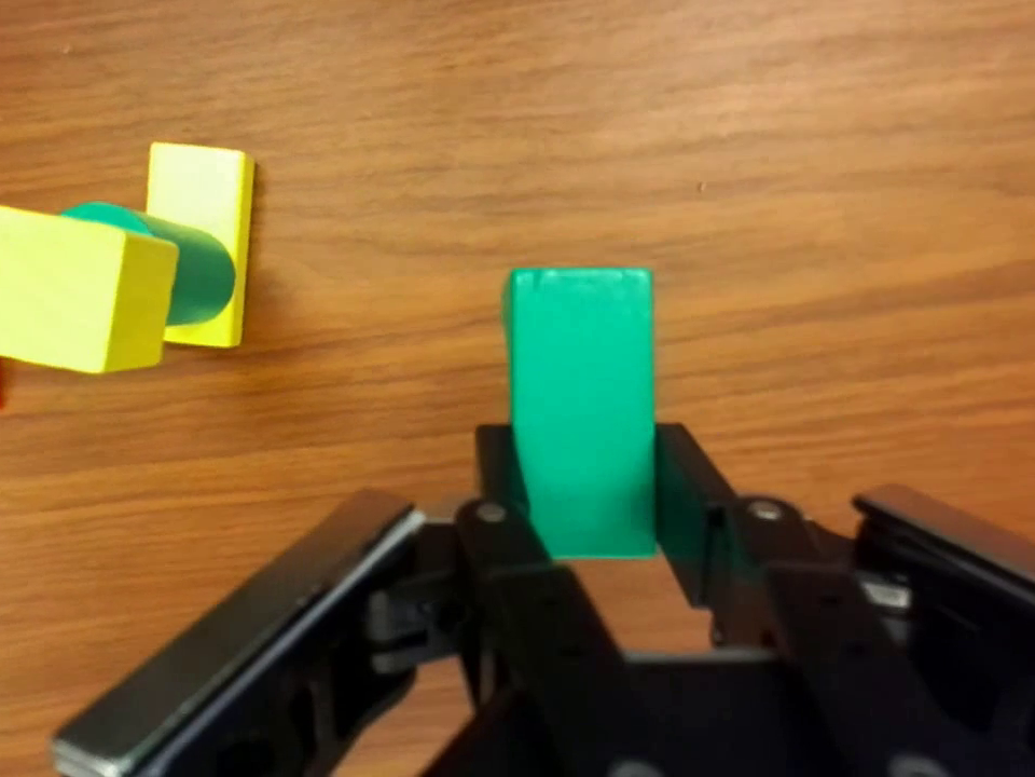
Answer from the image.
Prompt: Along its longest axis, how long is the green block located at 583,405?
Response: 5.8 cm

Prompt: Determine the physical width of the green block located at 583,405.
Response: 2.9 cm

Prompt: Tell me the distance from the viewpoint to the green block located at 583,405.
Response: 15.7 cm

